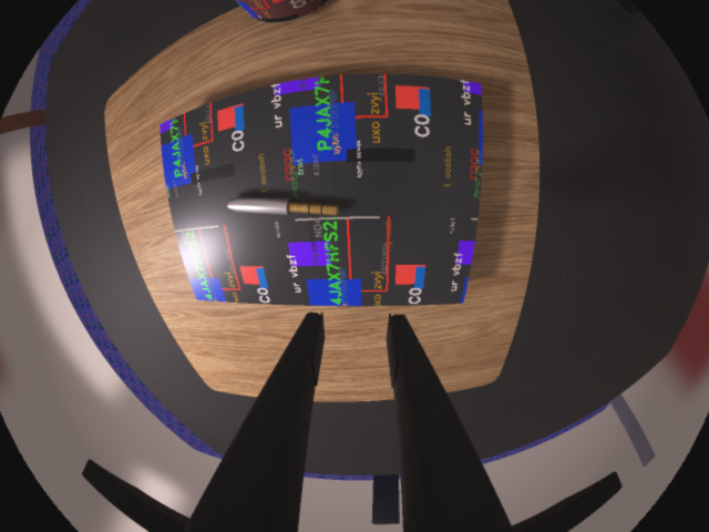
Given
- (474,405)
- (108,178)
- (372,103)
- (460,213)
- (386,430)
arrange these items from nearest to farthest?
(372,103)
(460,213)
(108,178)
(474,405)
(386,430)

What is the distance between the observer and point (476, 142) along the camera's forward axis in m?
0.116

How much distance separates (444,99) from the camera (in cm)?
10.7

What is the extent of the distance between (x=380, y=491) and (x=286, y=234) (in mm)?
1727

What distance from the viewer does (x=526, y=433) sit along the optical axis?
350 millimetres

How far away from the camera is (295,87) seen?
108 mm

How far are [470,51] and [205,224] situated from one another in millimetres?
233

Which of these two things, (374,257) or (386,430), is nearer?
(374,257)

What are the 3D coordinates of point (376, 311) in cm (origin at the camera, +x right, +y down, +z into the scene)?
(1.9, 4.0, 20.6)

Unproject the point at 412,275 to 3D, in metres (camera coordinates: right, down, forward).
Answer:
(0.039, 0.006, 0.157)

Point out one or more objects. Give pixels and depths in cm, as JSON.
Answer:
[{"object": "book", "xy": [346, 160], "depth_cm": 12.7}, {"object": "plug", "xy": [279, 206], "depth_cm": 13.1}]

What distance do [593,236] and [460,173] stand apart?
0.626 ft

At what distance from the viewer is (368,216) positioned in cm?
14.1

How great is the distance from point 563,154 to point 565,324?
0.659 ft

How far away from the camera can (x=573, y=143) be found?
4.94 inches

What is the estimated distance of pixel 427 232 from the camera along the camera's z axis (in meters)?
0.143

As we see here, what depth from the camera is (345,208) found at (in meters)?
0.140

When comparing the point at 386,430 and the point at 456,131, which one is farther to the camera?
the point at 386,430
